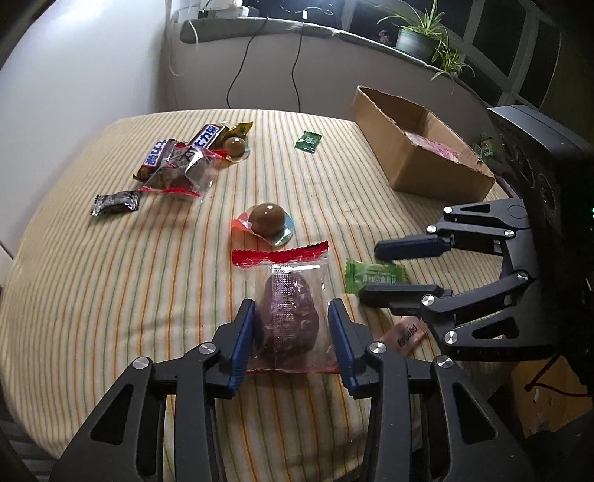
Question: how wide the brown snack at [267, 218] is? I need it in centimeters.
Answer: 2.6 cm

Question: Which one is less deep in the scene, the brown snack at [267, 218] or the round chocolate ball at [234, 144]?
Answer: the brown snack

